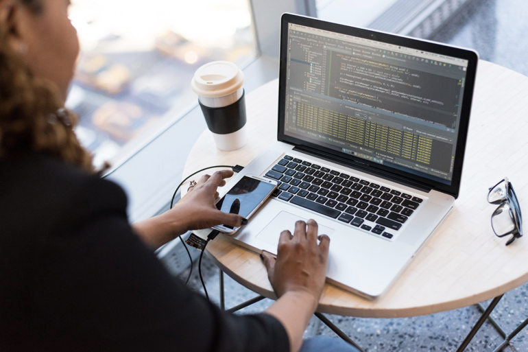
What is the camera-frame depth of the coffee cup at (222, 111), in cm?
111.4
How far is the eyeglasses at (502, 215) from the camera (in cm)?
88.4
